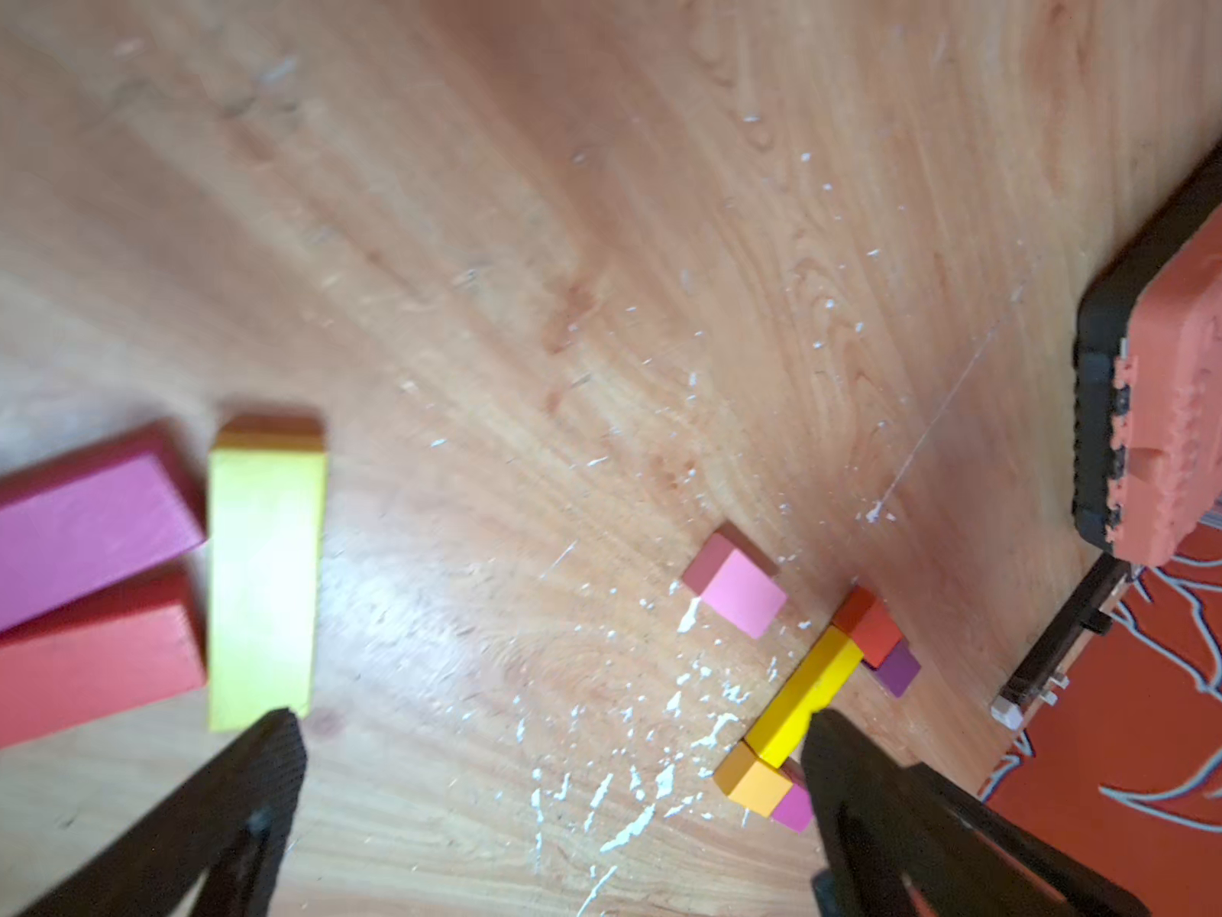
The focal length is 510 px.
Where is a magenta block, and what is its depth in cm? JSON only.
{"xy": [727, 581], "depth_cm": 24.6}
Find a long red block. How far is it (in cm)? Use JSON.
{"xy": [106, 657], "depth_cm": 14.0}
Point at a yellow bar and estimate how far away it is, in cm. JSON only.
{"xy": [269, 472], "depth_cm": 14.4}
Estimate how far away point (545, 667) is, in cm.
23.2
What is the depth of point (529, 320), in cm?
17.7
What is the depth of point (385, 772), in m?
0.211
